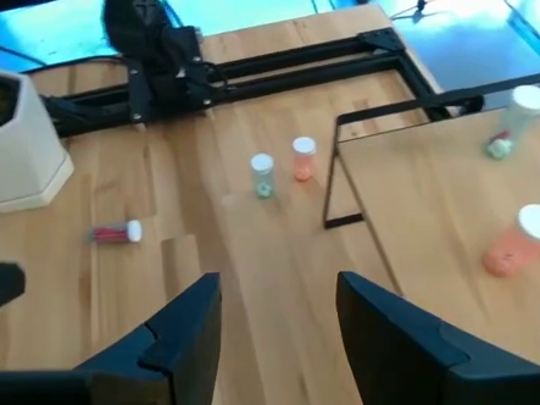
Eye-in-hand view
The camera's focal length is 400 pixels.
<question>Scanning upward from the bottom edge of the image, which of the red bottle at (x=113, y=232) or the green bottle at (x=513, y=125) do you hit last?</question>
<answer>the green bottle</answer>
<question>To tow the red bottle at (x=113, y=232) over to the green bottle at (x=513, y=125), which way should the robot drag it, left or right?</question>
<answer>right</answer>
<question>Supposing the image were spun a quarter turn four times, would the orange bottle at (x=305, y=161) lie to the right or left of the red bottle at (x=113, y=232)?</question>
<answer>right</answer>
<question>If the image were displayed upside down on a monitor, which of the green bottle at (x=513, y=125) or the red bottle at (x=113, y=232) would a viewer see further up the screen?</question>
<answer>the red bottle</answer>
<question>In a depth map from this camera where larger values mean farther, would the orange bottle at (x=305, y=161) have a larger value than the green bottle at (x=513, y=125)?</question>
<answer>yes</answer>
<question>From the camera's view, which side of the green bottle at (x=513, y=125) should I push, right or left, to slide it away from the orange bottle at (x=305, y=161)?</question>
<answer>left</answer>
